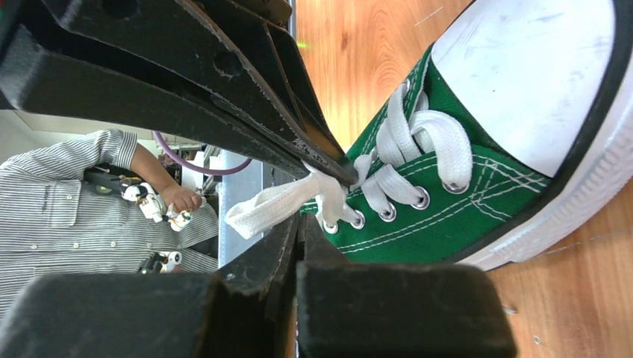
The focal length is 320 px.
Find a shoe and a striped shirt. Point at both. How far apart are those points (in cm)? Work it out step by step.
Shoe: at (491, 151), depth ≈ 10.5 cm
Striped shirt: at (75, 231), depth ≈ 81.7 cm
Gap in the image plane ≈ 68.7 cm
Depth gap = 81.7 - 10.5 = 71.2 cm
Straight-line distance = √(gap in the image plane² + depth gap²) = √(68.7² + 71.2²) = 98.9 cm
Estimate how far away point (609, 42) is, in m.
0.08
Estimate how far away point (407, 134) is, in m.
0.13
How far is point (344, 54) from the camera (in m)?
0.28
